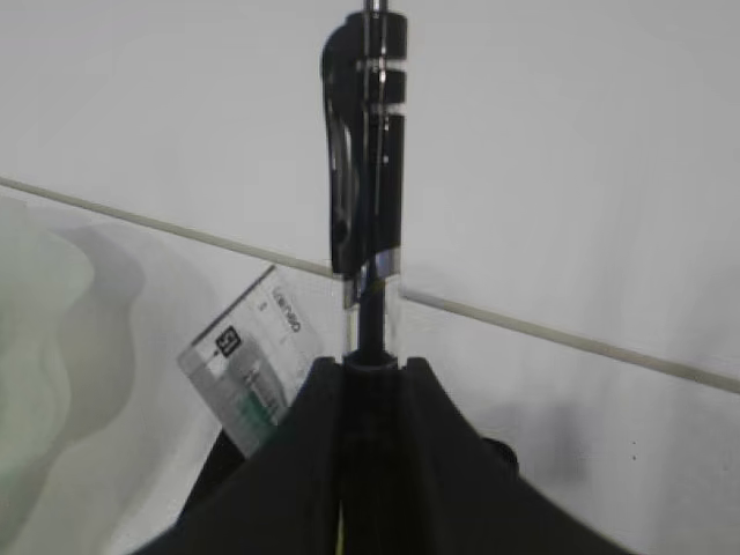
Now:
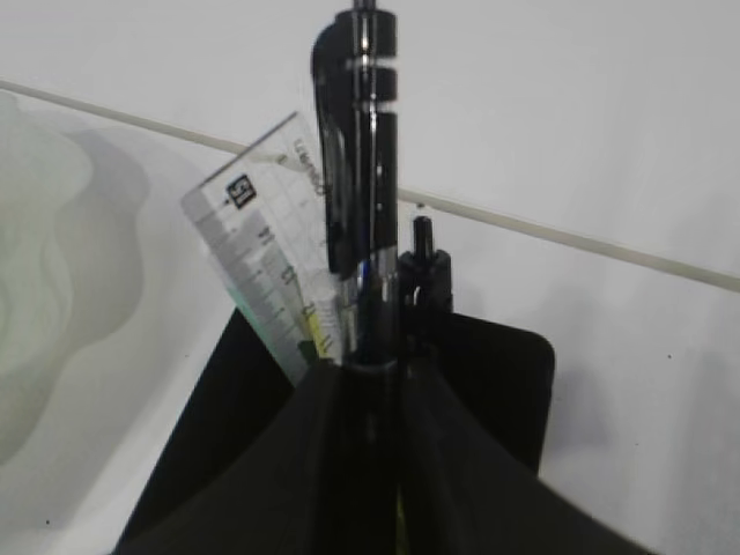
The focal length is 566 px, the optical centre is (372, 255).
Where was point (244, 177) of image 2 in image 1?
[231, 328]
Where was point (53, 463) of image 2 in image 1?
out of view
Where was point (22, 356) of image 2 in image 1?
[16, 453]
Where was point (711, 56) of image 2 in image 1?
[664, 156]
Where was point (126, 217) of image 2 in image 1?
[121, 312]
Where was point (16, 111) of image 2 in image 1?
[22, 217]
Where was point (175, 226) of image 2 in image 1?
[167, 320]
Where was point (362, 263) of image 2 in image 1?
moved
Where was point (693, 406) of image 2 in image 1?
[657, 497]
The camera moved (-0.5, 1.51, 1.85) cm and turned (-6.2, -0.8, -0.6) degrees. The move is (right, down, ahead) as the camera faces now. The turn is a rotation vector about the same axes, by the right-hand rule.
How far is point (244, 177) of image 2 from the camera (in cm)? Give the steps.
Match in image 1: (231, 328)
Lens distortion: small
Corrected for the turn = (231, 328) rotated by (6.2, 0.8, 0.6) degrees = (240, 265)
Parallax in y = 265 - 177 = 88 px
Pixels from centre = 265 - 255 = 10 px
Depth = (focal length * move down - pixels from centre * move ahead) / parallax = (566 * 1.51 - 10 * 1.85) / 88 = (854.66 - 18.5) / 88 = 836.16 / 88 = 9.5 cm
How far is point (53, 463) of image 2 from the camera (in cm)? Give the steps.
Match in image 1: out of view, so can't triangulate
Depth ~ 22.7 cm
